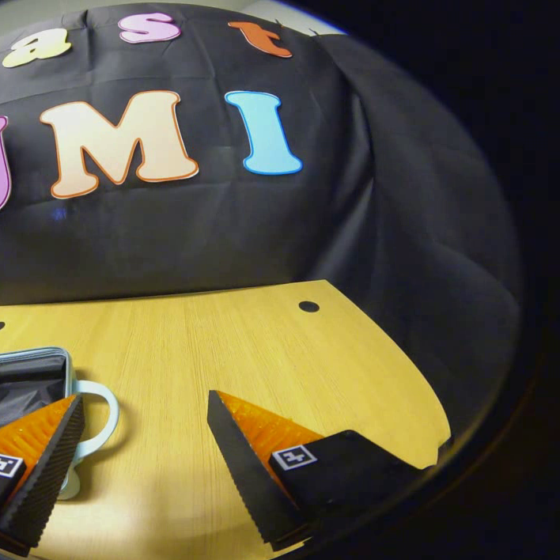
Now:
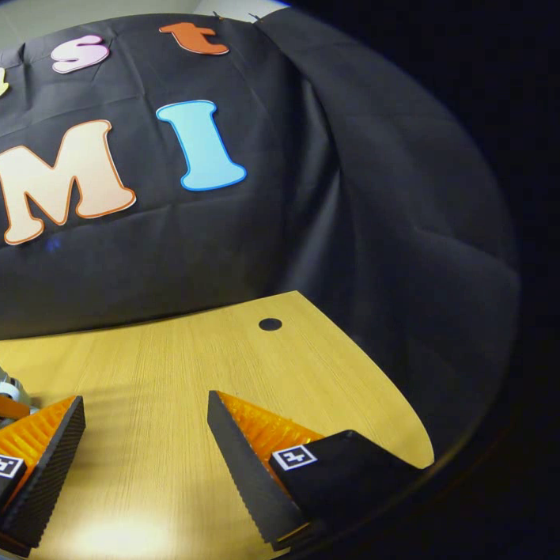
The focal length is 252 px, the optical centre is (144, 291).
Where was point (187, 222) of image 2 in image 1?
[243, 201]
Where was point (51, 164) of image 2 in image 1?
[115, 123]
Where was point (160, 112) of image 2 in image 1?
[229, 96]
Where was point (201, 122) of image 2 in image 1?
[266, 112]
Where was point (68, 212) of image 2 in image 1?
[127, 172]
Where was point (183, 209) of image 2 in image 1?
[241, 188]
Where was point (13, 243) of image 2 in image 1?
[61, 197]
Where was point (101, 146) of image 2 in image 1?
[169, 115]
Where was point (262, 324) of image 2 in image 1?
[301, 306]
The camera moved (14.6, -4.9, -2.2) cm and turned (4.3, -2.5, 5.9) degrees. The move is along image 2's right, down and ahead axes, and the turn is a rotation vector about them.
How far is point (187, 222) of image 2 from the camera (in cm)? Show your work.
Same point in image 1: (243, 201)
Lens distortion: too large to triangulate
Depth by eye ~ 60.4 cm
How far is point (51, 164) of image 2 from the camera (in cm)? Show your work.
Same point in image 1: (115, 123)
Lens distortion: too large to triangulate
Depth by eye ~ 56.0 cm
